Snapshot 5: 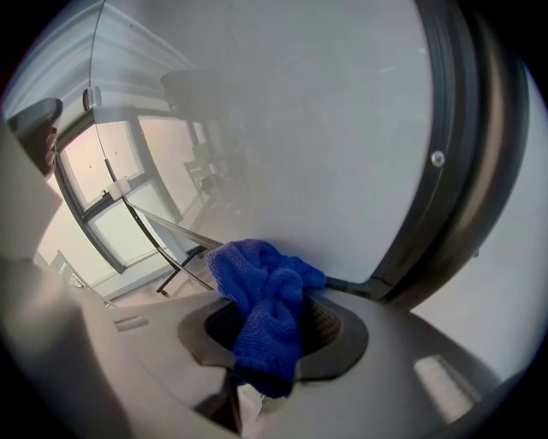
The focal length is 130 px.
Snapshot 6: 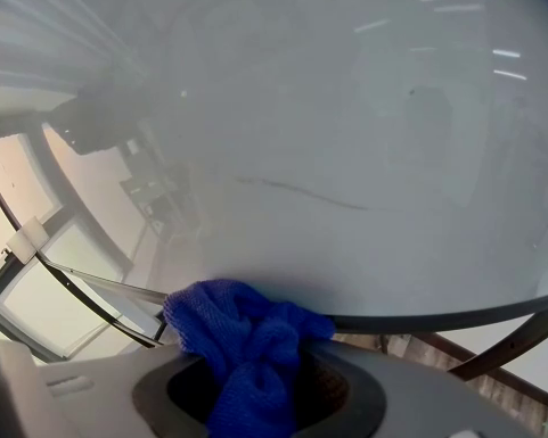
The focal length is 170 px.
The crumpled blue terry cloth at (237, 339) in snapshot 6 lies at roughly 6.8 cm from the camera.
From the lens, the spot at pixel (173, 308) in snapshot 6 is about 6.9 cm away.
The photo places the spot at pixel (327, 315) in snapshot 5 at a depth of 6.1 cm.
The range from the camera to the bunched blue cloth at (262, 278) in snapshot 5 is 8.3 cm.
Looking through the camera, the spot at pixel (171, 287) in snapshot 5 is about 100.3 cm away.
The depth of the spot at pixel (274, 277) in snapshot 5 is 8.3 cm.
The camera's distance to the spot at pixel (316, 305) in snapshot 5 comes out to 6.9 cm.
